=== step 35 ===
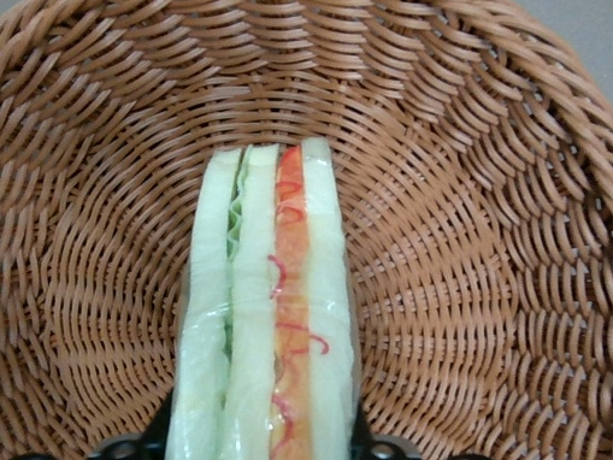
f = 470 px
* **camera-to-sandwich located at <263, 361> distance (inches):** 4.8
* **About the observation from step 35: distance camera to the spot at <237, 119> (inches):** 8.1
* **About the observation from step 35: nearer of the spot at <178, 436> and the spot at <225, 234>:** spot at <178, 436>
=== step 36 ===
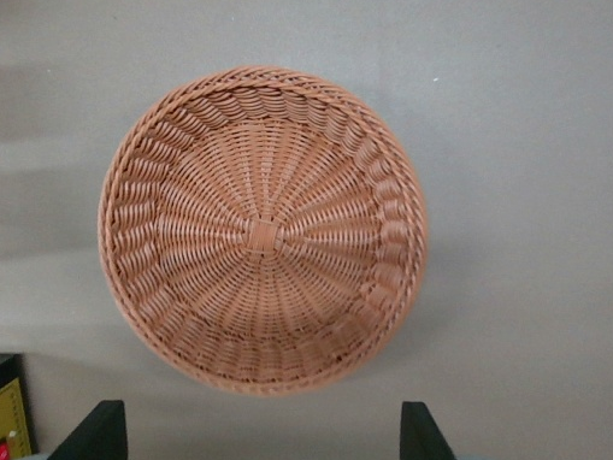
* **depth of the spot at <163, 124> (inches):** 16.1
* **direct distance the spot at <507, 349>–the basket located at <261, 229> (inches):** 11.0
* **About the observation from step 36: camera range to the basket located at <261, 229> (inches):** 17.9
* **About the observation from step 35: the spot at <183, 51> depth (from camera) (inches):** 7.4
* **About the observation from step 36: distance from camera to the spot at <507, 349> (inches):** 18.6
